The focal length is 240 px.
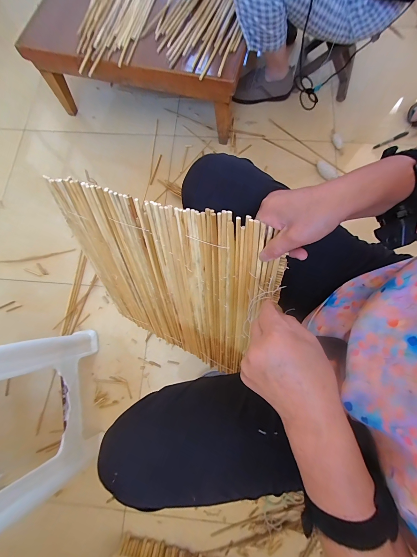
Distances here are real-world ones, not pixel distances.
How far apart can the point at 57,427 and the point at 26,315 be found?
34.8cm

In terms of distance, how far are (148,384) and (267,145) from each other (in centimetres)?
90.4

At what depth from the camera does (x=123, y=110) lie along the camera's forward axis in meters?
0.911

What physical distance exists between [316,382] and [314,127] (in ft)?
3.177

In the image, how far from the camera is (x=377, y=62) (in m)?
0.994

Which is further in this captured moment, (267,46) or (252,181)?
(267,46)

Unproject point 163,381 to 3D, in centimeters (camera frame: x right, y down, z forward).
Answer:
(-13.2, 30.2, 68.9)

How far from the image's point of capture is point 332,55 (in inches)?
32.34

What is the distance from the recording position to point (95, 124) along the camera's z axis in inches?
35.85

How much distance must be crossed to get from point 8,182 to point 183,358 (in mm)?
890

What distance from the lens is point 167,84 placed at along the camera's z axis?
2.252 feet

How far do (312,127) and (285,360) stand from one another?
0.960m

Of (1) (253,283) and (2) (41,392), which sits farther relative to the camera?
(2) (41,392)

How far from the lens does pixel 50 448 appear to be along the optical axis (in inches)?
25.55

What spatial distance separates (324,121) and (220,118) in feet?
1.352

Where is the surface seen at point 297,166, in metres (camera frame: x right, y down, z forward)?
(0.318, -0.400, 0.842)

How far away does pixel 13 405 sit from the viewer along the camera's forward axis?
27.44 inches

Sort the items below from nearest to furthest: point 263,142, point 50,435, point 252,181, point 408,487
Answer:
point 408,487, point 252,181, point 50,435, point 263,142

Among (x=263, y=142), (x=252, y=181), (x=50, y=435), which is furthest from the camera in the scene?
(x=263, y=142)

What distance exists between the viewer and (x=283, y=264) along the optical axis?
0.986 feet

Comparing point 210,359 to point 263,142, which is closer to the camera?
point 210,359

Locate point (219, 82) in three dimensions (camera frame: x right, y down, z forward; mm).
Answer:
(29, -531, 638)

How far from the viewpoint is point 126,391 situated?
68.8 cm
